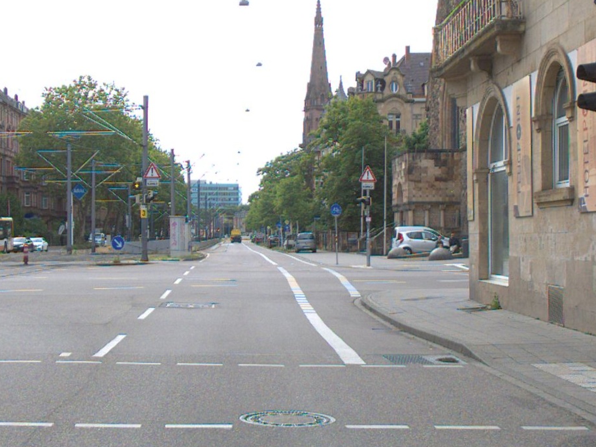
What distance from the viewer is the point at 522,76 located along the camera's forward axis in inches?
712

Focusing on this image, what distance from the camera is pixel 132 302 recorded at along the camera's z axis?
22.9 m

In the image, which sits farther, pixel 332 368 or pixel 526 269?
pixel 526 269

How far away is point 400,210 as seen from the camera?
255ft

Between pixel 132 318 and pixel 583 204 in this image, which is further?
pixel 132 318

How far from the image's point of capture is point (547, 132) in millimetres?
16903

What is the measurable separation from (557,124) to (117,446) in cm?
1134

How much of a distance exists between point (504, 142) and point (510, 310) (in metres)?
3.24

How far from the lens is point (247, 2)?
37.0 meters

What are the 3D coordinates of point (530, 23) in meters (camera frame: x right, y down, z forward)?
(3.82, -3.12, 17.50)

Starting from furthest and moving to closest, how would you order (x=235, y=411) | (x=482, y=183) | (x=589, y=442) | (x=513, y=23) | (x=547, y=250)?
(x=482, y=183) > (x=513, y=23) > (x=547, y=250) > (x=235, y=411) > (x=589, y=442)

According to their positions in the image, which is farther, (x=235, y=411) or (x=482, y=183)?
(x=482, y=183)

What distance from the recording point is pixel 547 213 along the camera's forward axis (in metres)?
16.7

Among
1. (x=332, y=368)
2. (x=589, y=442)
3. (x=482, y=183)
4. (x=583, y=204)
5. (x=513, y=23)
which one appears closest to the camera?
(x=589, y=442)

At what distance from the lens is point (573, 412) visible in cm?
892

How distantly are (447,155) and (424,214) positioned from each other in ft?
13.7

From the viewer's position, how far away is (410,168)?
72527 mm

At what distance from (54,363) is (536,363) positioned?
18.1ft

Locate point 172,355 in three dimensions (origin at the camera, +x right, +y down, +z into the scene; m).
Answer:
(-1.55, 1.55, 12.91)

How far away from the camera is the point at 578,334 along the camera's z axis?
14399mm

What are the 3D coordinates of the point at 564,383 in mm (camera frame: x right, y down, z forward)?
(2656, 1520, 10653)

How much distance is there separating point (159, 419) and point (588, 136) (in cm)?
857

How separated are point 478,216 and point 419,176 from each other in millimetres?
51487
